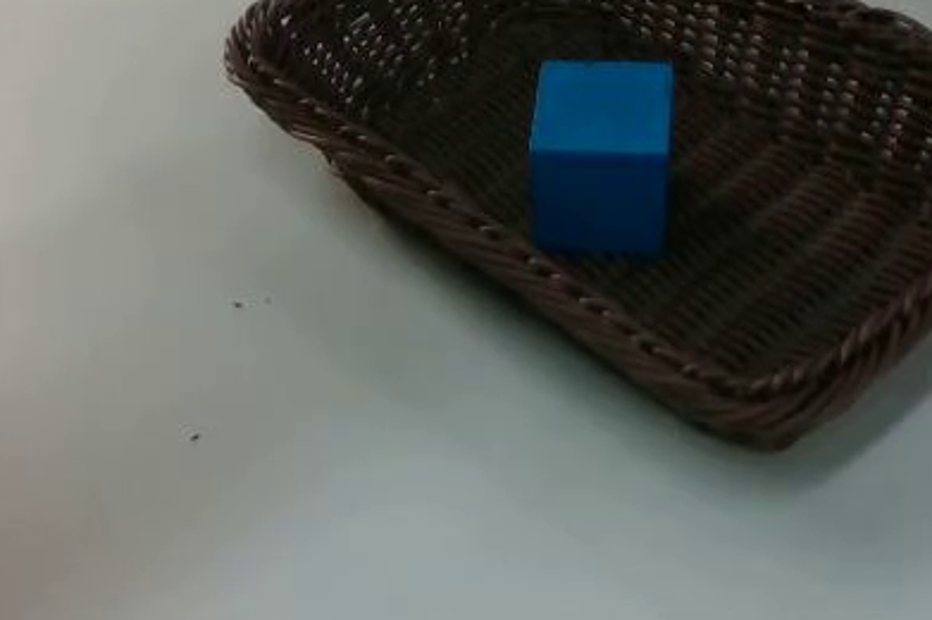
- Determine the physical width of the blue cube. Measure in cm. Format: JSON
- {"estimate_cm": 5.0}
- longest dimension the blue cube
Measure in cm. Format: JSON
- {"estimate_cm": 7.1}
